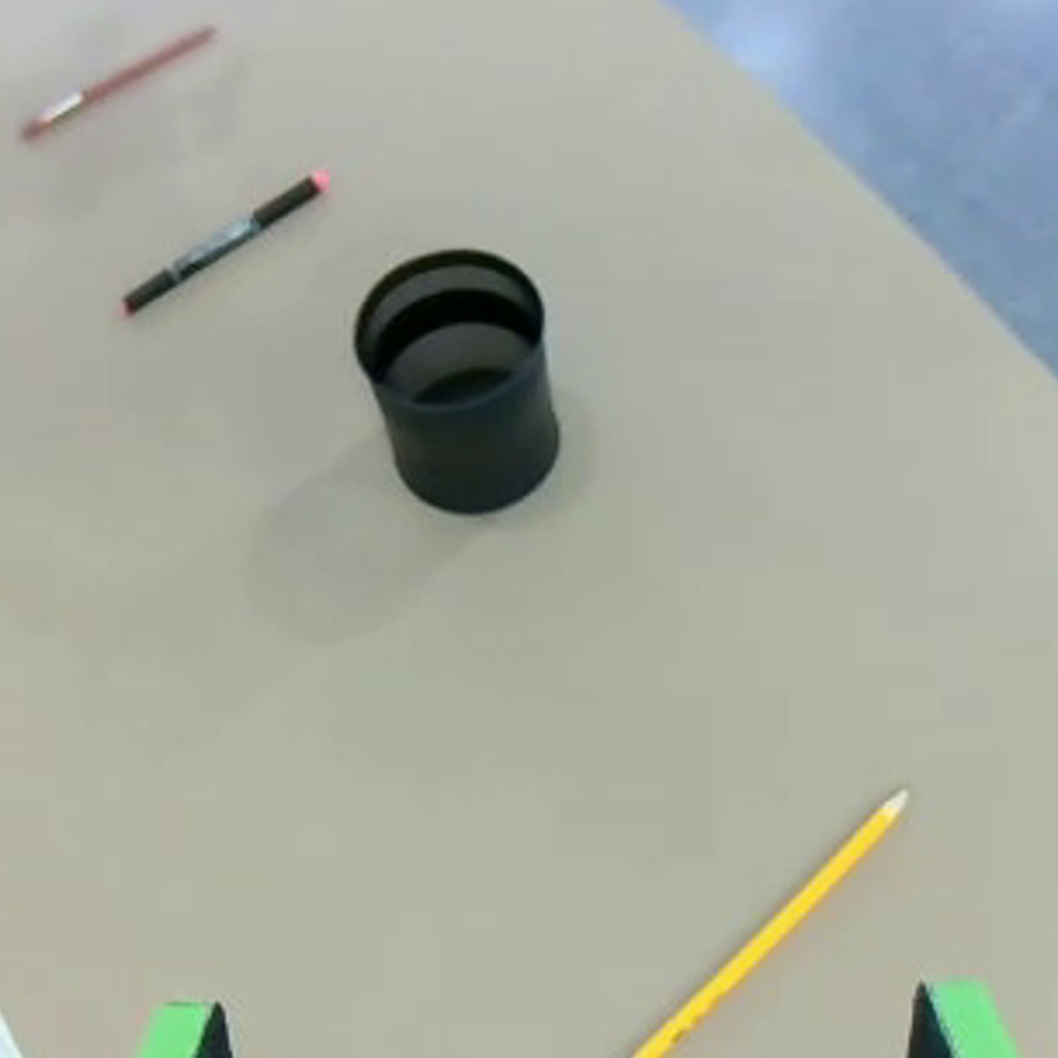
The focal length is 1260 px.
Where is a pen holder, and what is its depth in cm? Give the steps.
Location: (449, 338)
Opposite edges: (425, 257), (507, 504)
Size in the image = √((507 - 425)² + (504 - 257)²) = 260 px
True size ≈ 12.0 cm
Distance = focal length × true size / size in the image = 1260 × 12.0 / 260 = 58.2 cm
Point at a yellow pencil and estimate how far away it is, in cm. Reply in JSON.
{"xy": [879, 823], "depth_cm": 52.7}
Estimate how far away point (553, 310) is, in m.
0.635
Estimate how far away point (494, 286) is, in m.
0.539
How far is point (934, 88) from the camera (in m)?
1.881
